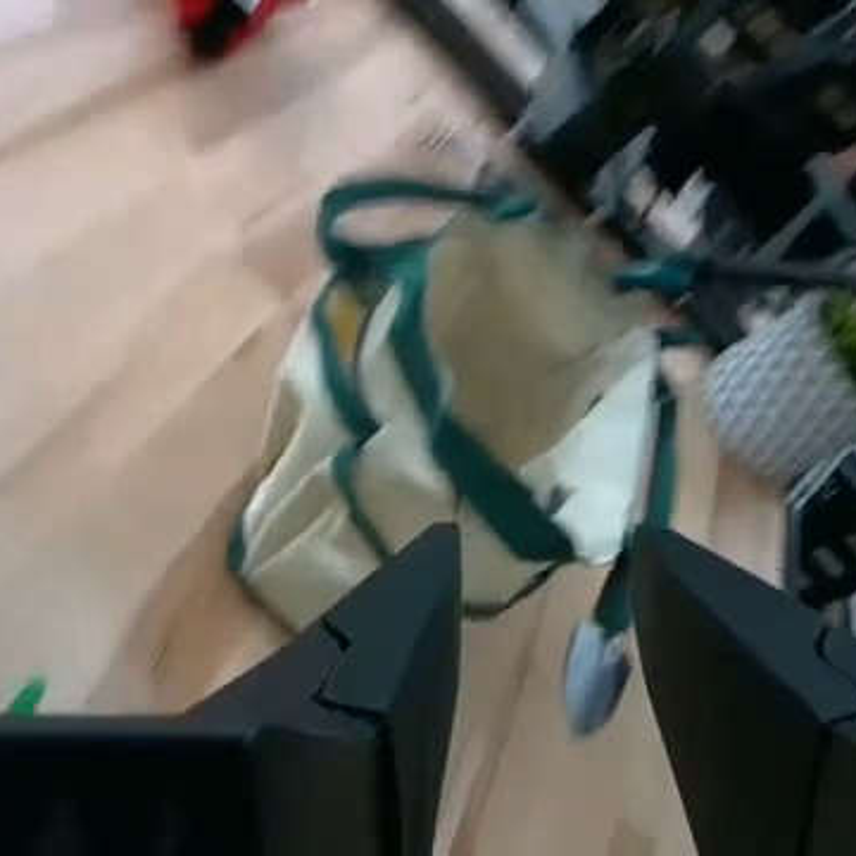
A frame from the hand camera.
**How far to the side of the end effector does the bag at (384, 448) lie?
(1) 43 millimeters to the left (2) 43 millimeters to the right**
1

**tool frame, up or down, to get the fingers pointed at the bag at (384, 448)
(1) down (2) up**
1

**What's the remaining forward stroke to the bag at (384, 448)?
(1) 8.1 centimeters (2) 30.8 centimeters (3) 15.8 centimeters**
3

